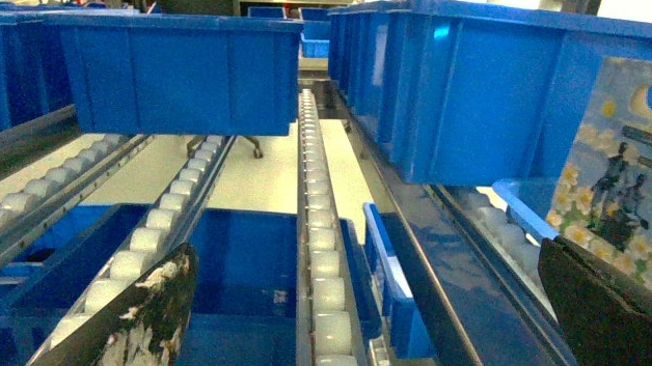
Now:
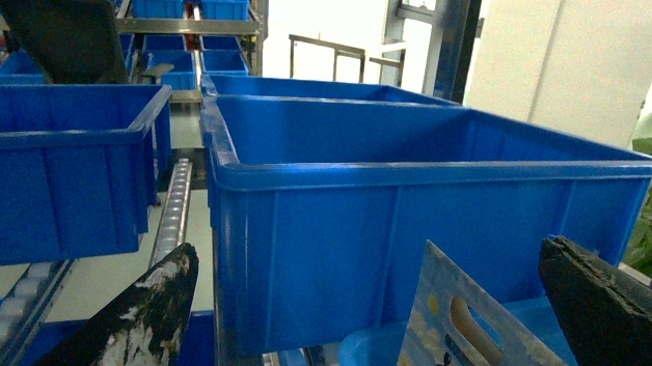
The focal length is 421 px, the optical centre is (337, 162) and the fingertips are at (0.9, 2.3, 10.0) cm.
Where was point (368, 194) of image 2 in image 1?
[536, 39]
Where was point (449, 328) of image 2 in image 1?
[628, 119]
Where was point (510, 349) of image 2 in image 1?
out of view
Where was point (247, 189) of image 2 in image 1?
[438, 13]
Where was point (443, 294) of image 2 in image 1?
[623, 93]
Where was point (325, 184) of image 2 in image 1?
[504, 18]
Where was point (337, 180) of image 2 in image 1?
[515, 16]
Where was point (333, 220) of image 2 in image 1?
[503, 59]
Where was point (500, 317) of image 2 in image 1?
out of view
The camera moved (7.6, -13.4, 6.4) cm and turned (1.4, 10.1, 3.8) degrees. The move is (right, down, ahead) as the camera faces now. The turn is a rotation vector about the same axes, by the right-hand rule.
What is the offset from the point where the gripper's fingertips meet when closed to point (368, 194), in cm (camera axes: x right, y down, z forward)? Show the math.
In image 1: (536, 39)
Lens distortion: small
Without the rotation = (536, 39) rotated by (-1.4, -10.1, -3.8) degrees = (443, 48)
Disparity in y = 48 − 194 = -146 px
Pixels from centre = 48 − 162 = -114 px
Depth = (focal length × move down − pixels from centre × move ahead) ÷ disparity = (421 × (-13.4) − (-114) × 6.4) ÷ (-146) = (-5641.4 − (-729.6)) ÷ (-146) = -4911.8 ÷ (-146) = 33.6 cm
Right of the camera = (x − centre x) × depth ÷ focal length = (368 − 337) × 33.6 ÷ 421 = 2.5 cm
Down from the camera = (y − centre y) × depth ÷ focal length = (194 − 162) × 33.6 ÷ 421 = 2.6 cm
From the fingertips = (right, down, depth) − fingertips = (2.5, 2.6, 33.6) − (0.9, 2.3, 10.0) = (1.6, 0.3, 23.6) cm
Is that point where the fingertips would close? no
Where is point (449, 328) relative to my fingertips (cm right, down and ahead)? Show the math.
In image 1: (628, 119)
Lens distortion: small
Without the rotation = (628, 119) rotated by (-1.4, -10.1, -3.8) degrees = (526, 118)
Disparity in y = 118 − 328 = -210 px
Pixels from centre = 118 − 162 = -44 px
Depth = (focal length × move down − pixels from centre × move ahead) ÷ disparity = (421 × (-13.4) − (-44) × 6.4) ÷ (-210) = (-5641.4 − (-281.6)) ÷ (-210) = -5359.8 ÷ (-210) = 25.5 cm
Right of the camera = (x − centre x) × depth ÷ focal length = (449 − 337) × 25.5 ÷ 421 = 6.8 cm
Down from the camera = (y − centre y) × depth ÷ focal length = (328 − 162) × 25.5 ÷ 421 = 10.1 cm
From the fingertips = (right, down, depth) − fingertips = (6.8, 10.1, 25.5) − (0.9, 2.3, 10.0) = (5.9, 7.8, 15.5) cm
Is that point where the fingertips would close? no
